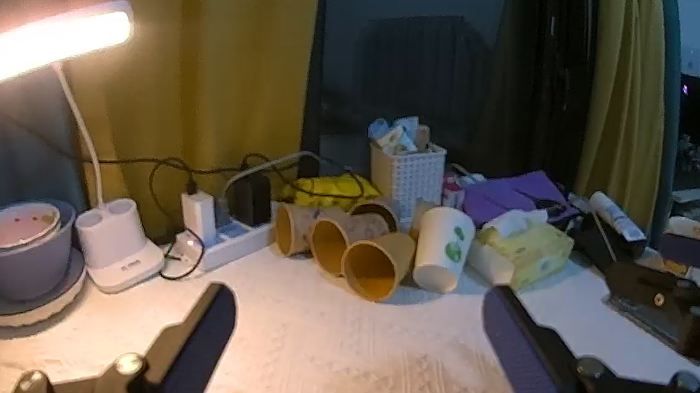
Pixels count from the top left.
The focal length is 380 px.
Width across the white paper cup at x=445, y=237, please. Give it in cm. Format: JSON
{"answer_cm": 5.9}

camera to the white paper cup at x=445, y=237 distance pls
Give it in cm. Format: JSON
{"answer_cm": 42.4}

wondering how long the white paper cup at x=445, y=237 is
Give it in cm. Format: JSON
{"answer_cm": 10.2}

Work out how far the bowl at x=37, y=223 is from the camera's viewpoint. Give it in cm. Format: JSON
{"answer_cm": 34.2}

